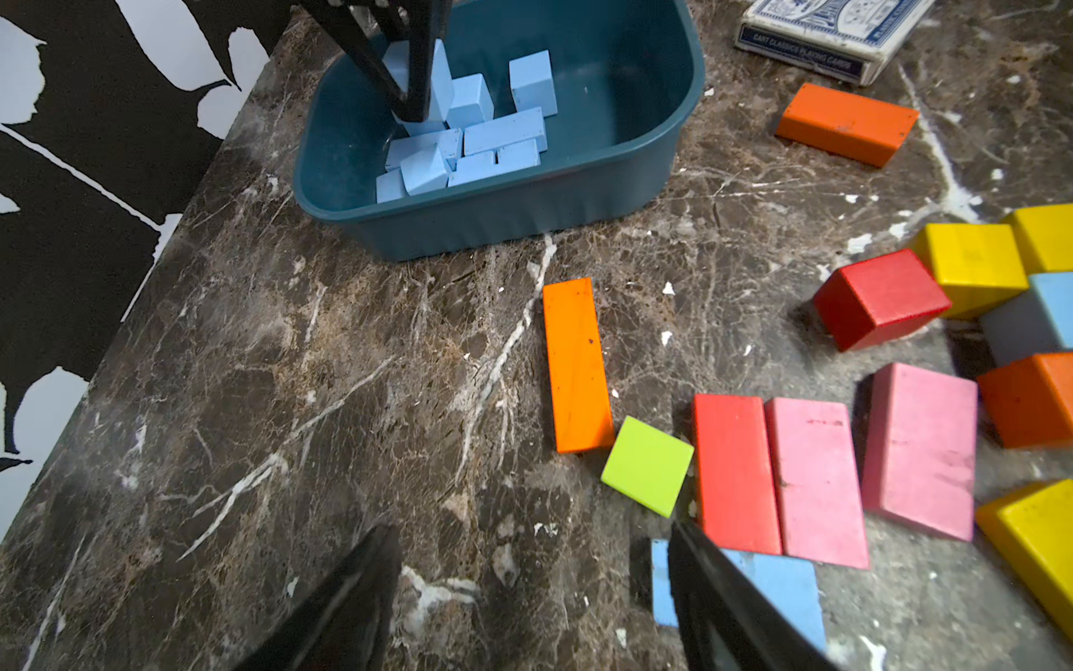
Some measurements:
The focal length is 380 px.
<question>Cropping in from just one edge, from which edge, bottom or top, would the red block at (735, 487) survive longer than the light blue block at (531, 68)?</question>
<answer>top</answer>
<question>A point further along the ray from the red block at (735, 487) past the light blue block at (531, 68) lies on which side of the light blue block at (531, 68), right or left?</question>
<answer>left</answer>
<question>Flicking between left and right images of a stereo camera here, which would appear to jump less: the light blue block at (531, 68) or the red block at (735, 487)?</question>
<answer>the light blue block</answer>
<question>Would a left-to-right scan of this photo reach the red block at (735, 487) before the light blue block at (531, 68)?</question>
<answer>no</answer>
